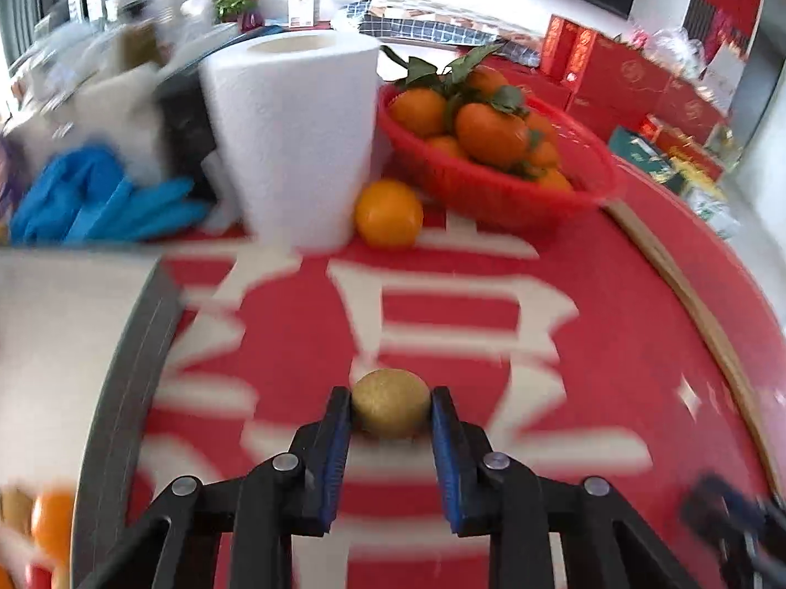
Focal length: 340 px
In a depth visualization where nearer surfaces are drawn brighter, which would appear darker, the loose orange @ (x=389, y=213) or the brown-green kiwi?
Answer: The loose orange
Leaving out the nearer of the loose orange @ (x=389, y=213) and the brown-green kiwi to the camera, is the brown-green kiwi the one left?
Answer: No
